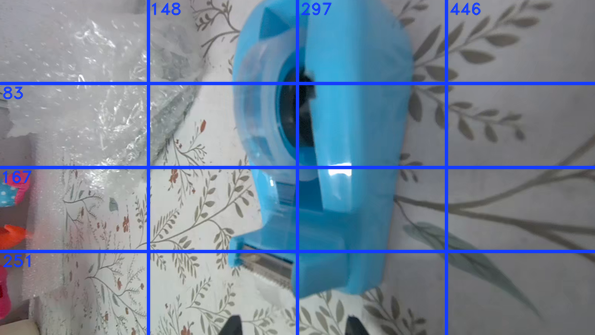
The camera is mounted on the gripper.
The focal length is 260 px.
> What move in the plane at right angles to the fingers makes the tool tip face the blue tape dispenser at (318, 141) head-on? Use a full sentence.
Aligning the claw with the blue tape dispenser at (318, 141) in the end effector's frame takes 7 millimeters right and 64 millimeters up.
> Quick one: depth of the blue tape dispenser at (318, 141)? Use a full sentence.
Relative to the camera, the blue tape dispenser at (318, 141) sits at a depth of 79 millimeters.
